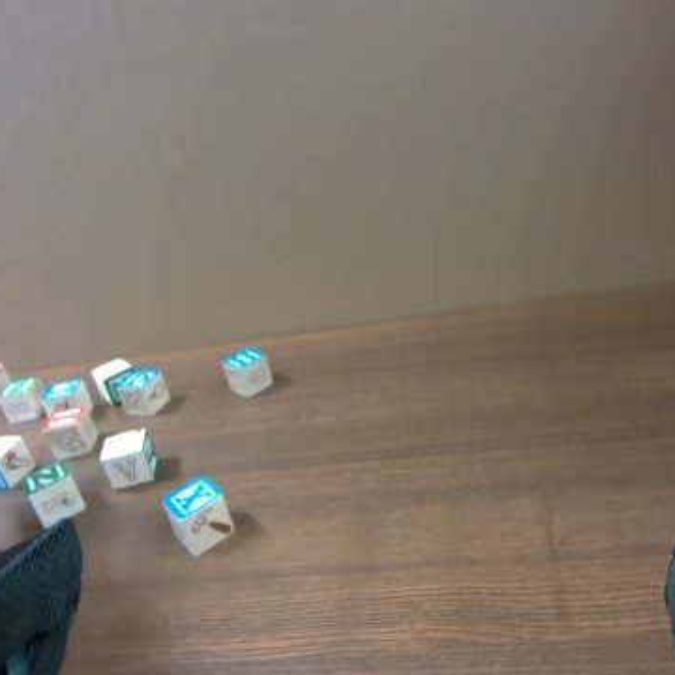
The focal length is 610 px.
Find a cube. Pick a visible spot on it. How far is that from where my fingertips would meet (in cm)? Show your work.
Where the fingertips would meet: pixel (373, 559), depth ≈ 9.5 cm
Cube: pixel (195, 505), depth ≈ 36.2 cm
Forward = object depth - fingertip depth = 36.2 - 9.5 = 26.7 cm
Right of the fingertips ≈ -10.6 cm
Down from the fingertips ≈ 6.6 cm
Total distance = sqrt(forward^2 + right^2 + down^2) = sqrt(26.7^2 + (-10.6)^2 + 6.6^2) = 29.5 cm
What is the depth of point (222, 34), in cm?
52.8
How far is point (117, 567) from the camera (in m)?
0.37
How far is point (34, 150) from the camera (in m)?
0.58
